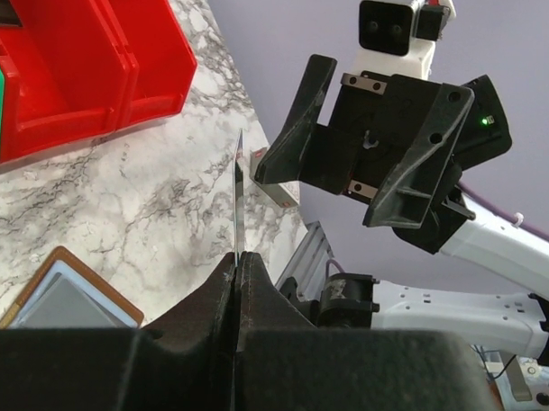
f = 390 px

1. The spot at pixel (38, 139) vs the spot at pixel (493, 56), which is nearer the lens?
spot at pixel (38, 139)
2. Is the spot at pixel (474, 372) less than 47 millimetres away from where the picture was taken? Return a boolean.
true
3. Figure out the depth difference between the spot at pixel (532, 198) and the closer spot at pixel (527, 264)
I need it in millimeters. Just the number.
276
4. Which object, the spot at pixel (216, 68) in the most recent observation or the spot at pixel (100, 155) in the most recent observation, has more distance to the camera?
spot at pixel (216, 68) in the most recent observation
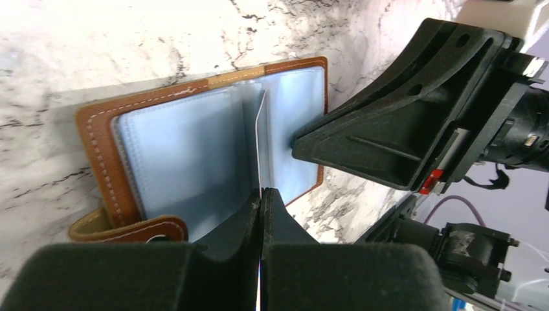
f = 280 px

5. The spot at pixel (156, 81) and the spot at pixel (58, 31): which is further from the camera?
spot at pixel (156, 81)
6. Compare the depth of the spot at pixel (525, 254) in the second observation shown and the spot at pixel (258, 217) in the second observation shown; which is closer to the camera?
spot at pixel (258, 217) in the second observation shown
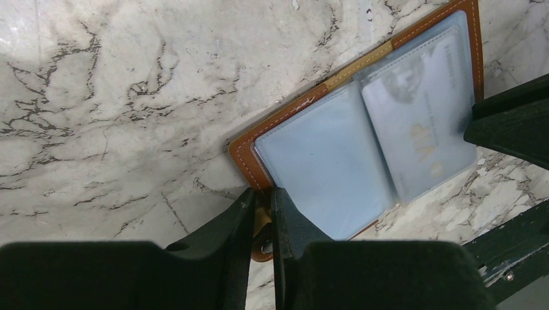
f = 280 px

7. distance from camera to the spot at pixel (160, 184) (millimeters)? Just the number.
133
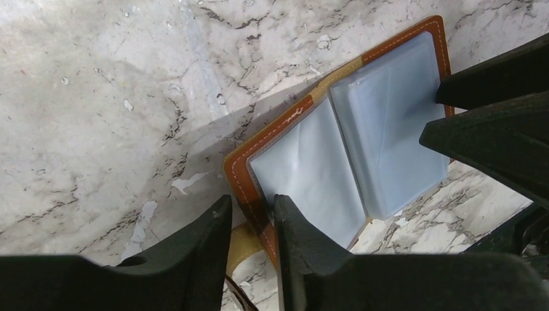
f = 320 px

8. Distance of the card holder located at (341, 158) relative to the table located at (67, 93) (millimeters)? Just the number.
137
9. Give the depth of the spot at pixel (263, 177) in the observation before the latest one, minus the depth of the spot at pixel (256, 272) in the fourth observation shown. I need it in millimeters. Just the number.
-42
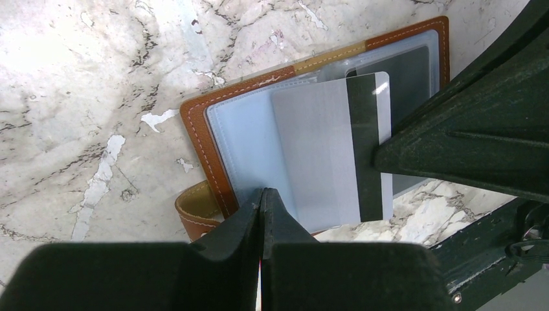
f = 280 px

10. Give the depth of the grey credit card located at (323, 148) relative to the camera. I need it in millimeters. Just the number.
144
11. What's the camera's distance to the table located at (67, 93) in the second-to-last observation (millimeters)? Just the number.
121
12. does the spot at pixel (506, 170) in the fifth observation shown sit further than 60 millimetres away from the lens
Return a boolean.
true
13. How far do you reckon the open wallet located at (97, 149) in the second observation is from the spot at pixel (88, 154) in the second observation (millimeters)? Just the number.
3
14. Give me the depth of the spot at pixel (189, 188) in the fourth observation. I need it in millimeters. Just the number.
154
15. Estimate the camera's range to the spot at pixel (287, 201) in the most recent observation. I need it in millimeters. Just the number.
157
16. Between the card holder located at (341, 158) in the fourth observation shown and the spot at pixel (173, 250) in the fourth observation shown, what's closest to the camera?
spot at pixel (173, 250) in the fourth observation shown
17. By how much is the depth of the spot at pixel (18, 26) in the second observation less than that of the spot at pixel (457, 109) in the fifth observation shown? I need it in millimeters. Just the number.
29
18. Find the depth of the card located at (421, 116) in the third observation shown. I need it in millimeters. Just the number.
162
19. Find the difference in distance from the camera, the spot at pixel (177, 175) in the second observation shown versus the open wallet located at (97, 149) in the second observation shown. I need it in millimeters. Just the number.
29
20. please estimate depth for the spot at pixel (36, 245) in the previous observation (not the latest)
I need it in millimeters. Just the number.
132
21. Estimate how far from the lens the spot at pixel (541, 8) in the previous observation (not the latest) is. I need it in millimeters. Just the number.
229
